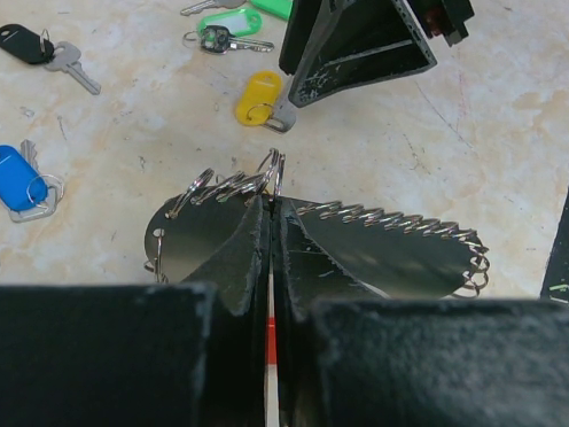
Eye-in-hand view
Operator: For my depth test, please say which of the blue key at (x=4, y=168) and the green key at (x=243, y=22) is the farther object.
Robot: the green key
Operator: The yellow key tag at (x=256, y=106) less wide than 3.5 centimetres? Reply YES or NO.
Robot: YES
